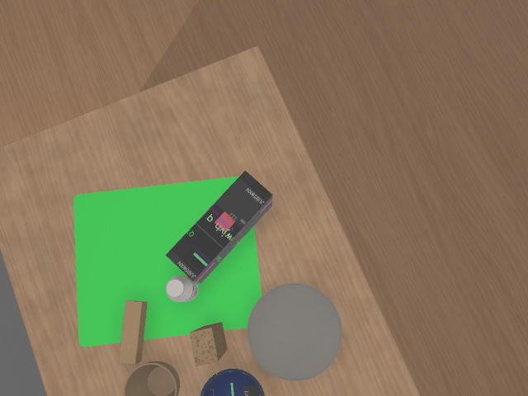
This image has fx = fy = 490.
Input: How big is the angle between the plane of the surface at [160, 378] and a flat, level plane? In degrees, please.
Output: about 0°
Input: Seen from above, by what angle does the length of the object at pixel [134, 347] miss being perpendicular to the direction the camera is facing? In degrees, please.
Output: about 87°
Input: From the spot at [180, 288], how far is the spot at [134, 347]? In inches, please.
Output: about 6.5 inches
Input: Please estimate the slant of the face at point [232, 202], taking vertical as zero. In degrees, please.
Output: about 90°
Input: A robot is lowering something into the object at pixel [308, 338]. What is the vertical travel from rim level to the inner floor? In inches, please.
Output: about 0.5 inches
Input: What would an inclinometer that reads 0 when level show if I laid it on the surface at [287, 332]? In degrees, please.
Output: about 0°
